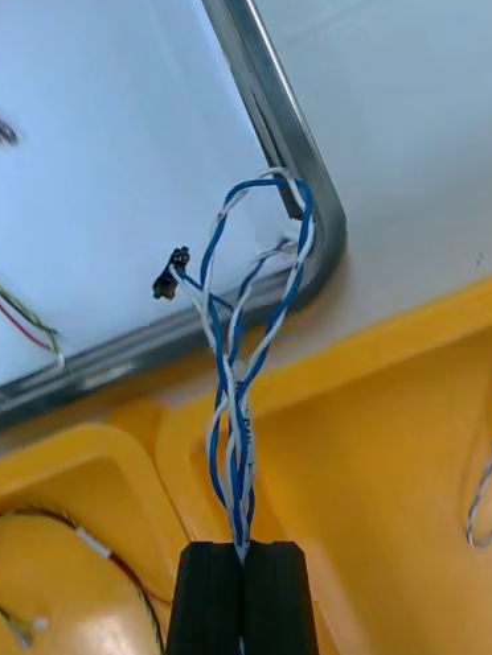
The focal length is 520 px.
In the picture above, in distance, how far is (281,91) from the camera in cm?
23.3

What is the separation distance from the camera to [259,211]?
27.0 centimetres

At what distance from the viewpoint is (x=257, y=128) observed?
0.26 m

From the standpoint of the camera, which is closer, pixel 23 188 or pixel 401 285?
pixel 401 285

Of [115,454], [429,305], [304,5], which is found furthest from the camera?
[304,5]

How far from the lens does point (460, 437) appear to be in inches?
10.61

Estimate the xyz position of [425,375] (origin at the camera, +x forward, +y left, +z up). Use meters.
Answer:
(0.269, -0.092, -0.025)

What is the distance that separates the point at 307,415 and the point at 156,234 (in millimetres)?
127

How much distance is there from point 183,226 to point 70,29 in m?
0.12

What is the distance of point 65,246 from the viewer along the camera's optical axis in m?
0.29

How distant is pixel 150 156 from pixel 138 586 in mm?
246

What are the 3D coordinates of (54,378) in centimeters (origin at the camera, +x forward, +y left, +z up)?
(29.0, 10.6, -2.8)

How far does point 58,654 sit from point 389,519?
222 mm

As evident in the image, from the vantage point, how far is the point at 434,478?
0.28m

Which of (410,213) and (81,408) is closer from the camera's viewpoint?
(410,213)

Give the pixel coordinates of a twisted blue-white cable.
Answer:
(236, 318)

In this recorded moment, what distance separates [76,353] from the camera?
298 millimetres

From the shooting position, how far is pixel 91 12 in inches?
10.62
